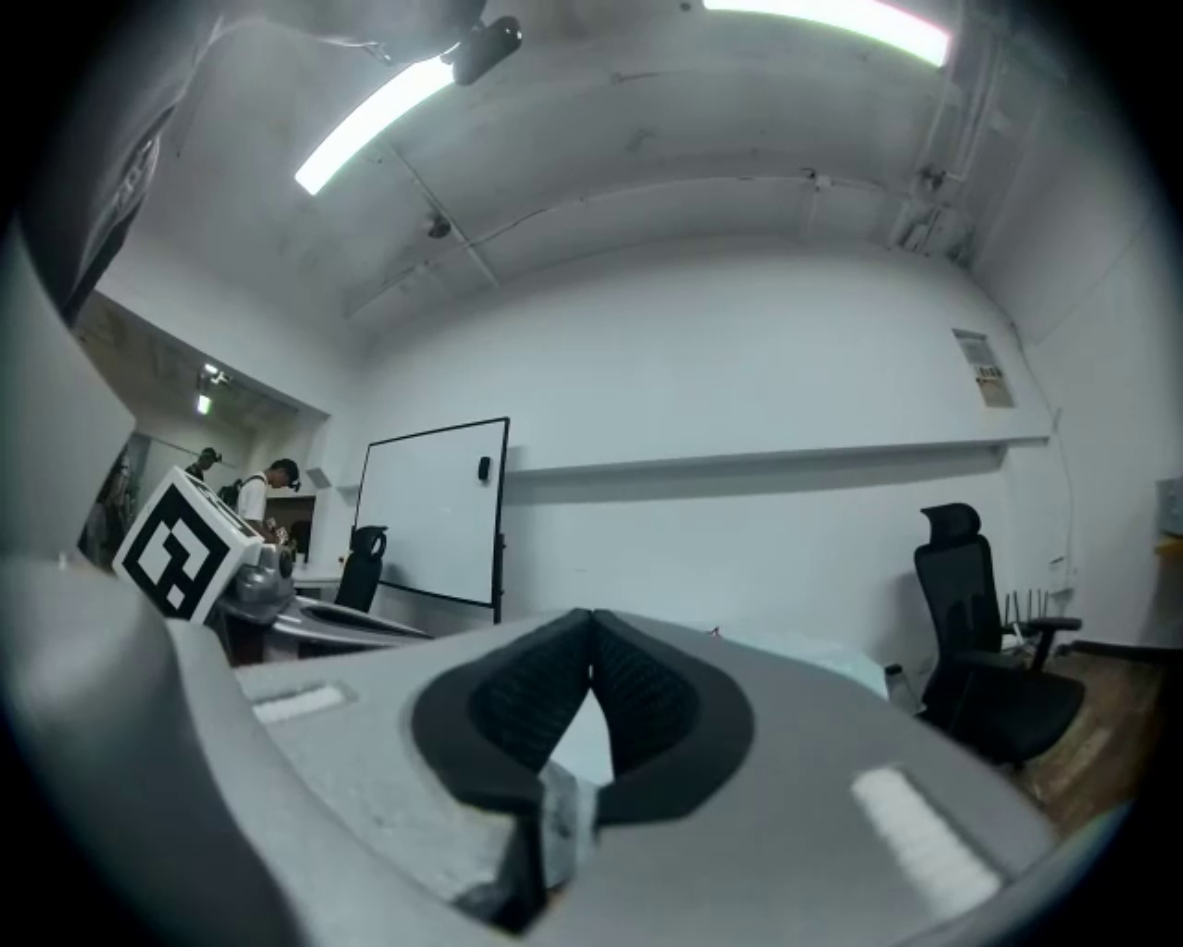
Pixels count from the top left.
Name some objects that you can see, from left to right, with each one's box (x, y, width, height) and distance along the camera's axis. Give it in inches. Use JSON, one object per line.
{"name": "black office chair", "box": [335, 525, 51, 87], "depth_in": 41.1}
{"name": "whiteboard", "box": [355, 418, 155, 189], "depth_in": 53.7}

